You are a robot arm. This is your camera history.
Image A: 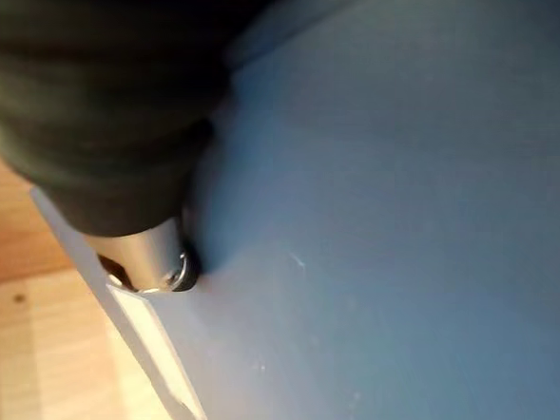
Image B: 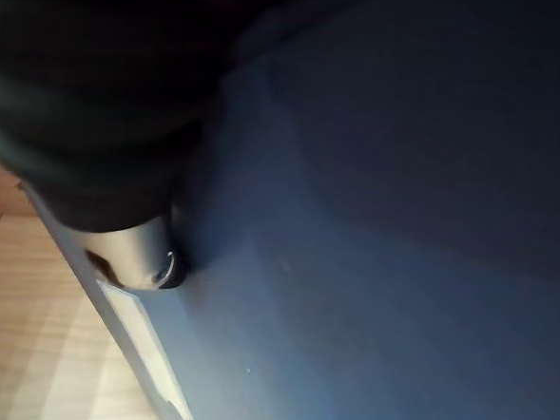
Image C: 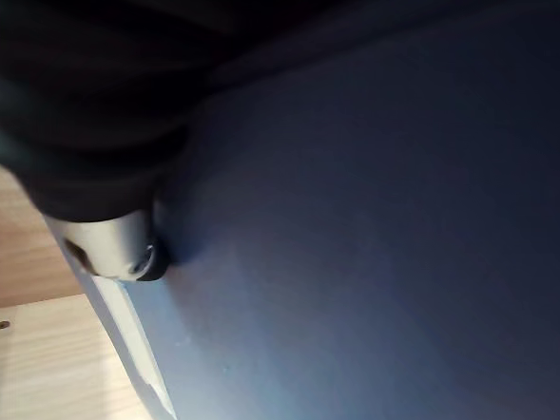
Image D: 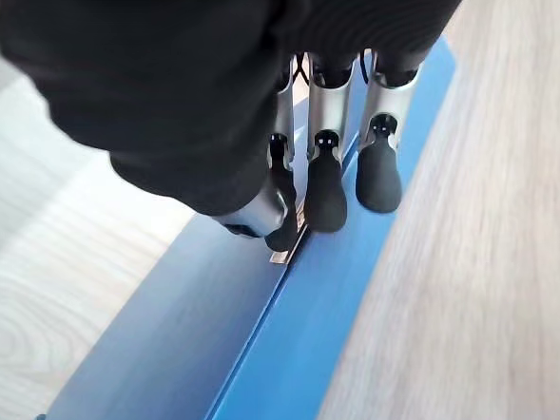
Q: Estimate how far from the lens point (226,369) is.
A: The depth is 12.3 centimetres.
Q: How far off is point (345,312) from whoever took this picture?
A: 16.0 centimetres, roughly.
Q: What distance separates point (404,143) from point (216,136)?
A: Approximately 16.6 centimetres.
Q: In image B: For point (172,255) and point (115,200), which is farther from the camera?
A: Point (172,255) is the farther one.
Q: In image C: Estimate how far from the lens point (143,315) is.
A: About 15.7 centimetres.
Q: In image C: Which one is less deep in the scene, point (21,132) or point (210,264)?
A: The nearer one is point (21,132).
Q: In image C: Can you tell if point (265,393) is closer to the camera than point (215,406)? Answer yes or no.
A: yes
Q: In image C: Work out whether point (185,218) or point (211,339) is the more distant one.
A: Point (211,339) is deeper.
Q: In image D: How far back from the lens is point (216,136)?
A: Around 6.6 centimetres.
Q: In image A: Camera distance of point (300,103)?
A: Depth: 6.4 centimetres.
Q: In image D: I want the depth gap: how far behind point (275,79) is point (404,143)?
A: Approximately 12.8 centimetres.
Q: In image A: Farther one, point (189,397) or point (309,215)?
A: I think point (189,397).
